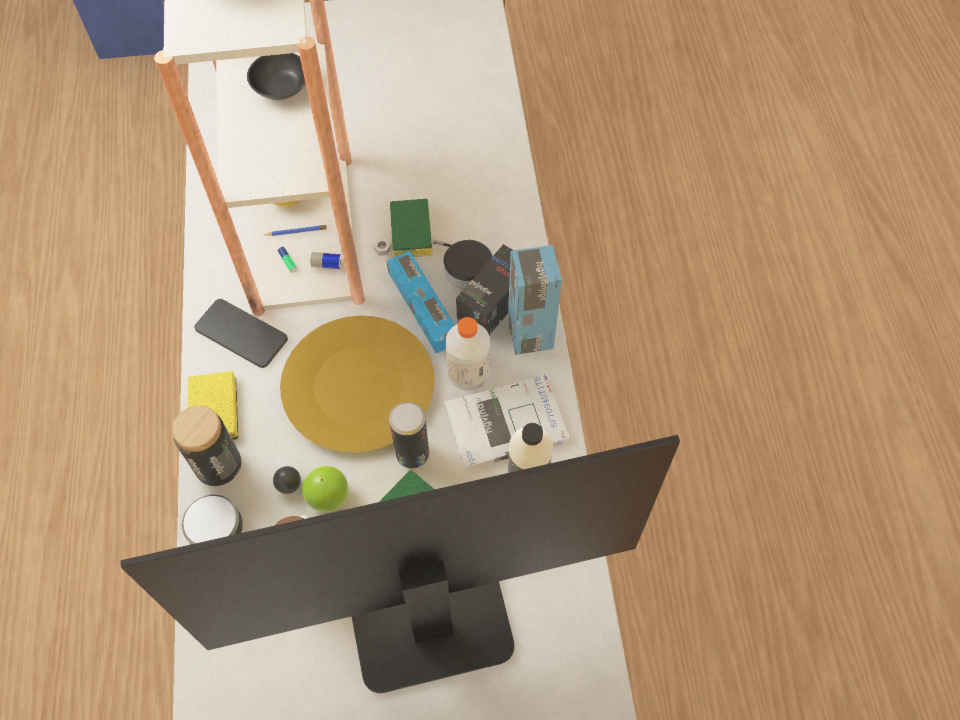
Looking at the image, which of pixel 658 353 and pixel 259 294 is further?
pixel 658 353

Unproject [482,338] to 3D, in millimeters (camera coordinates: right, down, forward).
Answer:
(4, -33, 1558)

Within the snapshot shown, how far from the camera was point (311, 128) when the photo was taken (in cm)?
152.9

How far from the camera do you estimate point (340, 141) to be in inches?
71.43

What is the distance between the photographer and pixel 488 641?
1446mm

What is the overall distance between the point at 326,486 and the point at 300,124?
0.546 metres

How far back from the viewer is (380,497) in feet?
5.123

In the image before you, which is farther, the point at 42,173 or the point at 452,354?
the point at 42,173

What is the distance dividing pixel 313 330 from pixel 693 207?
1303mm

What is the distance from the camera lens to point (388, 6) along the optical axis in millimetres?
2073

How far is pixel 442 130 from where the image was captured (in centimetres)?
191.4

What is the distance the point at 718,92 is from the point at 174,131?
1.501 m

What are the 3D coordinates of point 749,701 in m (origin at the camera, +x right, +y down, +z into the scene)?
(0.542, 0.686, 2.037)

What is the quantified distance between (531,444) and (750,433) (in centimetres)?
103.6

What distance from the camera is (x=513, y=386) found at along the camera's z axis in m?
1.636

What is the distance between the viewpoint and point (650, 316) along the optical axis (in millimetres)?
2470

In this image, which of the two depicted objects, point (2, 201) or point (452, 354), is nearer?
point (452, 354)
